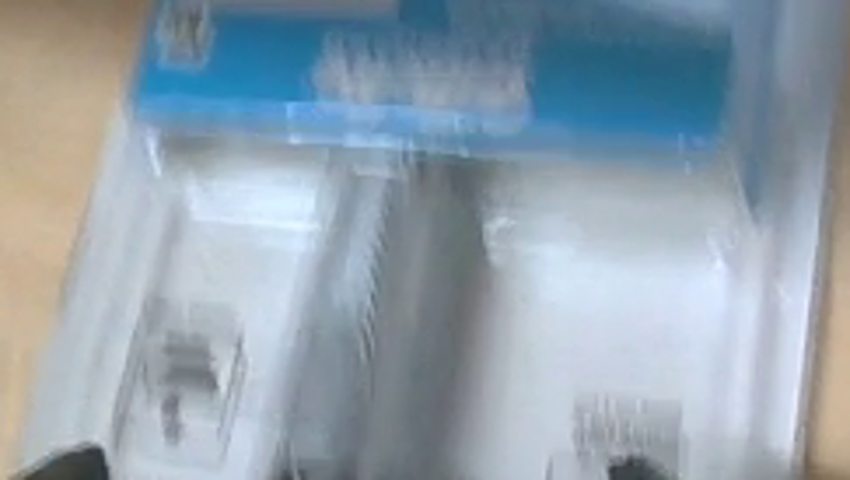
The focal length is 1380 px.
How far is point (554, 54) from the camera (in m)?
0.171
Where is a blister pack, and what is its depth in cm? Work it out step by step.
Position in the image: (452, 225)
Edge pixels: (41, 383), (796, 464)
Apparent size = √((796 - 41)² + (464 - 383)²) = 759 px
Actual size ≈ 10.4 cm
Depth = focal length × actual size / apparent size = 1380 × 10.4 / 759 = 18.9 cm
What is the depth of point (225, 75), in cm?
18.1
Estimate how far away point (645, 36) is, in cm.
16.8
